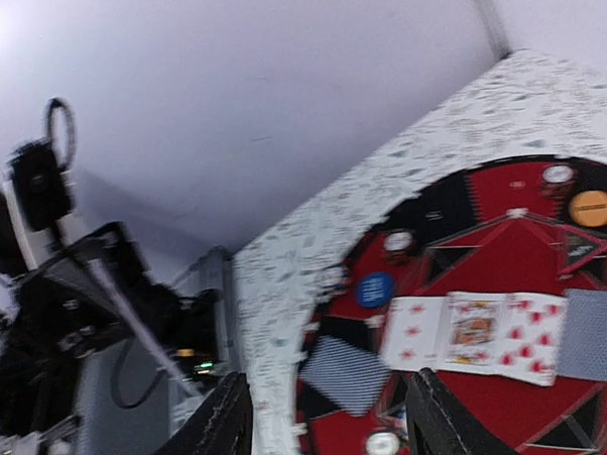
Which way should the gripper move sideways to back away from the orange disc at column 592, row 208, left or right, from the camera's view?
left
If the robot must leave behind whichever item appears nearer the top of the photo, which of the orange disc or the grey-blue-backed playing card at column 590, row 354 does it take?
the grey-blue-backed playing card
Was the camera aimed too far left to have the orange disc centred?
yes
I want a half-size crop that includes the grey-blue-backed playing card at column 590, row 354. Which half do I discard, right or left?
left
